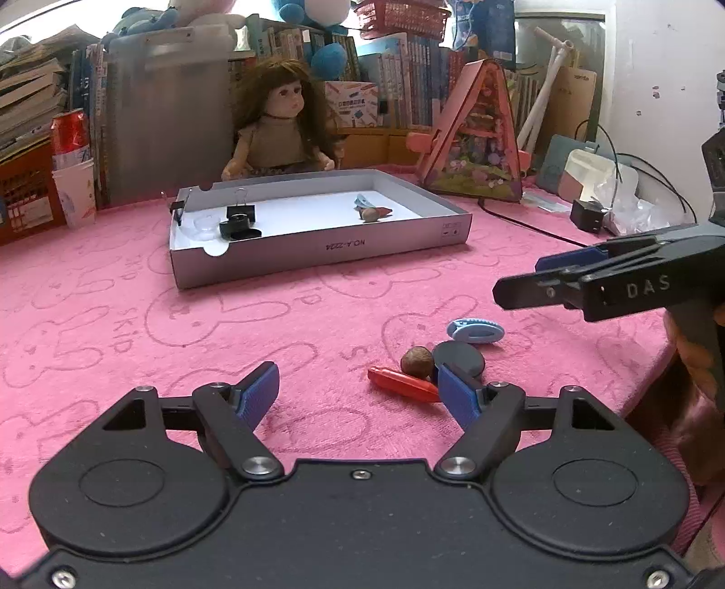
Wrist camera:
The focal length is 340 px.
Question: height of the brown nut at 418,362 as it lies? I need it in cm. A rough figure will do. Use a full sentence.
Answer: The brown nut at 418,362 rises 2 centimeters from the tabletop.

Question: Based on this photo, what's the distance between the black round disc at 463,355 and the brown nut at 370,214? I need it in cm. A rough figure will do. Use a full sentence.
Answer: Between the black round disc at 463,355 and the brown nut at 370,214, the distance is 25 centimeters.

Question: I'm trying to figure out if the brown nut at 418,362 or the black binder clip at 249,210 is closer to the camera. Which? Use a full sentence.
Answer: Comparing how far the brown nut at 418,362 and the black binder clip at 249,210 are from the camera, the nearer is the brown nut.

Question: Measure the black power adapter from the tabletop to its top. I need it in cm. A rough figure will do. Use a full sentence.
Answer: As it sits, the black power adapter is 4 centimeters tall.

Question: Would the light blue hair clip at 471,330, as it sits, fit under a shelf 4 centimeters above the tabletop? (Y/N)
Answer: Y

